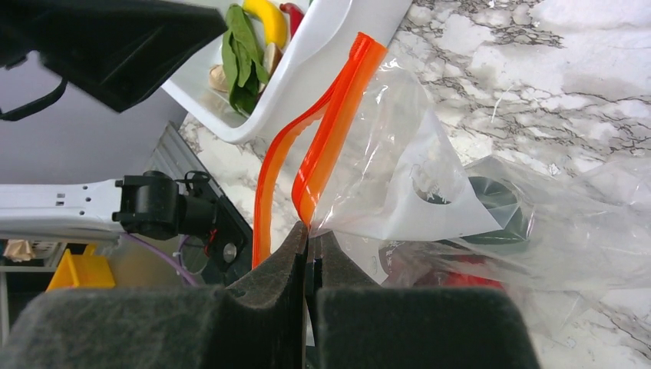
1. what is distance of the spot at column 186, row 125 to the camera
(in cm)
around 68.6 cm
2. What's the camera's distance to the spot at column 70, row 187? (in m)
around 0.420 m
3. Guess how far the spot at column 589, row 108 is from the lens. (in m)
around 0.282 m
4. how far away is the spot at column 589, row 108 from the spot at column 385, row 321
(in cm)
around 34.2 cm
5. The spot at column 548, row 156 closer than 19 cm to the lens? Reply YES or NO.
NO
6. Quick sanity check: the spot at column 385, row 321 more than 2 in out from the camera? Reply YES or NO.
NO
